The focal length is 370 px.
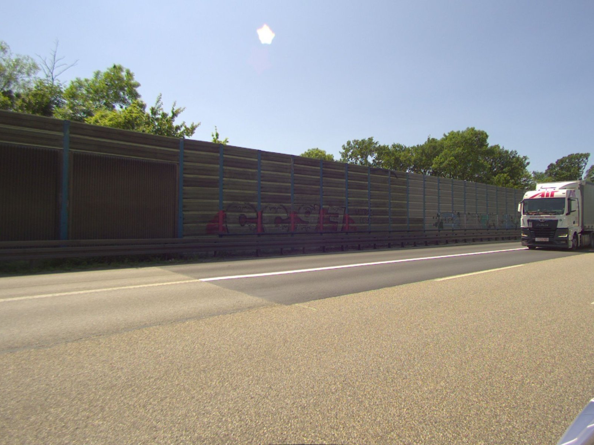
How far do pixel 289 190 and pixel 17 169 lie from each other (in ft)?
36.0

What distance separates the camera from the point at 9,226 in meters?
11.8

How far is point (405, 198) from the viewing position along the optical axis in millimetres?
24973

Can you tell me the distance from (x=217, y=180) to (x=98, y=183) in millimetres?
4714

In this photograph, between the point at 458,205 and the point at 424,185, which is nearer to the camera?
the point at 424,185

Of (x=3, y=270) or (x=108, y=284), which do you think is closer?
(x=108, y=284)

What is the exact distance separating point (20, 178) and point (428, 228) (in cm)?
2333

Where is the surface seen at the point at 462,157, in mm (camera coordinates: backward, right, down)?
(-65944, 30104, -11419)

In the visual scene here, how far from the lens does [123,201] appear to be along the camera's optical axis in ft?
45.8

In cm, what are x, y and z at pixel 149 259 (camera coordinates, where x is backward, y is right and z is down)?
(-1359, -536, 131)

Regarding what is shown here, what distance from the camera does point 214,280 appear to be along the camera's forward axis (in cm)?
938

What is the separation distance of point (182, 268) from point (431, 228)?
19.8m

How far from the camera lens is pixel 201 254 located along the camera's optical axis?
15.6m

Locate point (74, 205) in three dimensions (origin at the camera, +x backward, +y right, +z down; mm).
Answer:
(-12942, -7682, -571)

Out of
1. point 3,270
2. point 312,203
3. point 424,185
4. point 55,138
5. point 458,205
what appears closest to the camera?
point 3,270

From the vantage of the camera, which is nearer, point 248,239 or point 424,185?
point 248,239

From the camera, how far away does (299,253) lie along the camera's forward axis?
1786 centimetres

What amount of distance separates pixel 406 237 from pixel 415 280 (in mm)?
13476

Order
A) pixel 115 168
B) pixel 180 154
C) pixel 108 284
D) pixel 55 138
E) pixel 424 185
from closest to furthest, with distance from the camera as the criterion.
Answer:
pixel 108 284 < pixel 55 138 < pixel 115 168 < pixel 180 154 < pixel 424 185

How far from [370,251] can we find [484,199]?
18467mm

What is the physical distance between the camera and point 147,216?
1450cm

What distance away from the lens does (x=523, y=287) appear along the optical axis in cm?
834

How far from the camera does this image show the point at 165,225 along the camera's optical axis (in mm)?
14898
